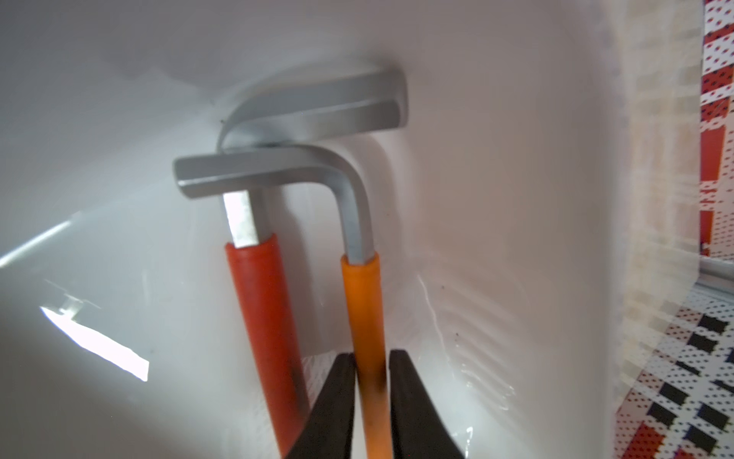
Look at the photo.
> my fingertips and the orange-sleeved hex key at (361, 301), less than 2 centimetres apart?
No.
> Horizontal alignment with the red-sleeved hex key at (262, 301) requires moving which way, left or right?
Going by the photo, left.
